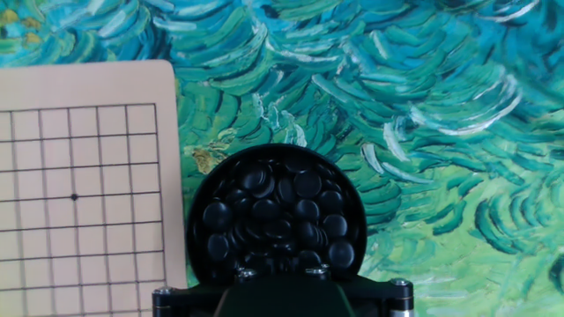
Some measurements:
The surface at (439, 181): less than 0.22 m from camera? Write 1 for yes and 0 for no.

0

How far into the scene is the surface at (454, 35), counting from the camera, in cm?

Maybe 33.1 cm.

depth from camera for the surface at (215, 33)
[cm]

About 32.4 cm from the camera.

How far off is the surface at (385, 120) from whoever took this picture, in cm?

Somewhere near 33.0 cm.

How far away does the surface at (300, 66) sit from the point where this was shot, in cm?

The surface at (300, 66) sits about 32.7 cm away.

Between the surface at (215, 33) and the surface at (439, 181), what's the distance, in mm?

221 mm

